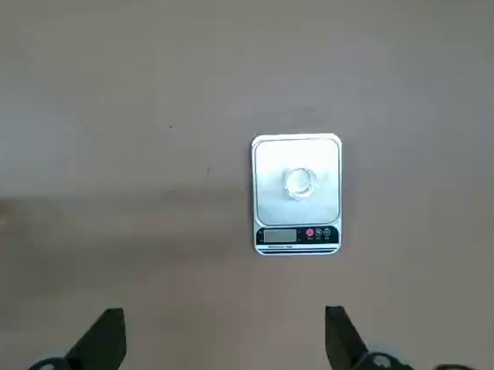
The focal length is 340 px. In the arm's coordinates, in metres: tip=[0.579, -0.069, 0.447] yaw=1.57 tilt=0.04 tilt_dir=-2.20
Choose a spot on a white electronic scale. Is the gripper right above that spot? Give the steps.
White electronic scale: pixel (283, 211)
Where the gripper would land: (250, 197)
Offset right in the picture ≈ 0.054 m
Offset up in the picture ≈ -0.019 m
Picture right, in the arm's axes = (cos(yaw), sin(yaw)) = (cos(1.57), sin(1.57)) = (0.001, 1.000)
Picture up, in the arm's axes = (-sin(yaw), cos(yaw)) = (-1.000, 0.001)
Move = offset right · picture right + offset up · picture up = 0.054 · (0.001, 1.000) + (-0.019) · (-1.000, 0.001) = (0.019, 0.054) m
Goal = tip + move = (0.579, -0.069) + (0.019, 0.054) = (0.598, -0.015) m
Length of the move = √(0.019² + 0.054²) = 0.057 m
Lined up (within 0.02 m)? 0.057 ≥ 0.02, so no
